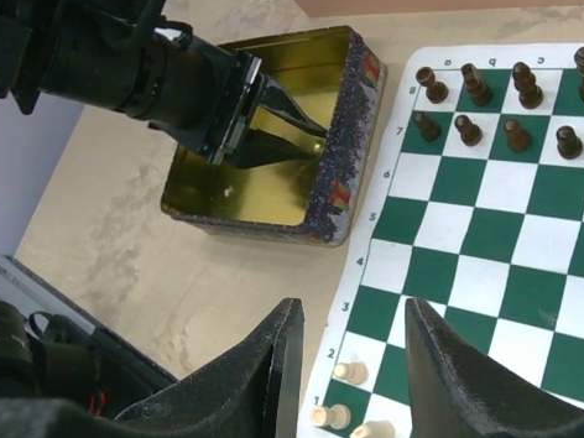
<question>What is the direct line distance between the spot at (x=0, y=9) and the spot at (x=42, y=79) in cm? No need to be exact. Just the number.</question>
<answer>4</answer>
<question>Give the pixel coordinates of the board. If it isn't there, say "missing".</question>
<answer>(x=352, y=312)</answer>
